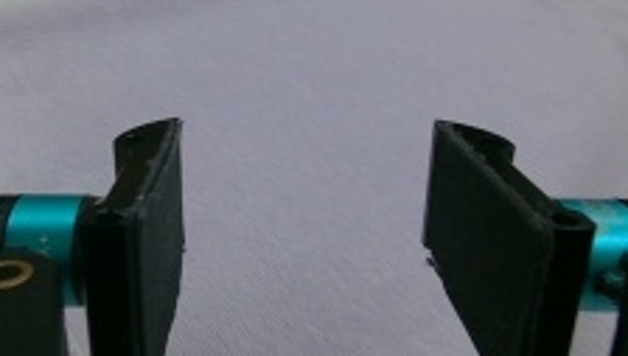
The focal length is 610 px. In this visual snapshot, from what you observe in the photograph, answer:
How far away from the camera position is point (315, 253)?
196mm

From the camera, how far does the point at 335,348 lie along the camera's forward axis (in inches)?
6.94

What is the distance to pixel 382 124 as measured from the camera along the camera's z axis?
24.6 cm

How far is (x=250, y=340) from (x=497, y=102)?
0.16 m

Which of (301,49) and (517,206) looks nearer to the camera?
(517,206)

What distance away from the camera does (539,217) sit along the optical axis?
78 mm

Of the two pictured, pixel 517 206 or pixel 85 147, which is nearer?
pixel 517 206

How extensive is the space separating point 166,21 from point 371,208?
0.12 meters

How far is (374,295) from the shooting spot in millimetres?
191

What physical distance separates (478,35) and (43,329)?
0.29 metres

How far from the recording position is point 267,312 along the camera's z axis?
0.585 feet

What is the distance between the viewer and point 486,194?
89mm

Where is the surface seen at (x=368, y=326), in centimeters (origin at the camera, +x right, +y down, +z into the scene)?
(1.5, 4.3, 18.4)

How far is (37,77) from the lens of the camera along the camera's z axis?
0.22m

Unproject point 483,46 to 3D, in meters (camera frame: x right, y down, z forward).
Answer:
(0.082, -0.065, 0.304)

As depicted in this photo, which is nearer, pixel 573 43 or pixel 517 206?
pixel 517 206

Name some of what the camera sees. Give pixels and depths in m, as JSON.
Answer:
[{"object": "cloth", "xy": [312, 68], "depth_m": 0.259}]

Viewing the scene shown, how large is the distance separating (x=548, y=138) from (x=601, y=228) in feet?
0.64
